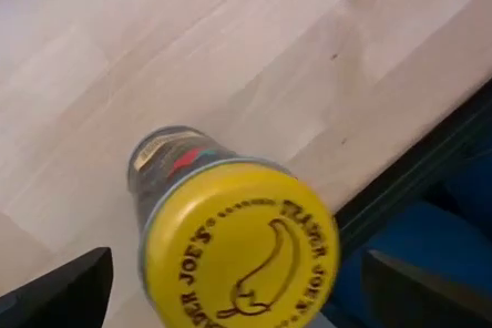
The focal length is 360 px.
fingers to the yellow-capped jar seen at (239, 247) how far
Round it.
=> Something like 1 in.
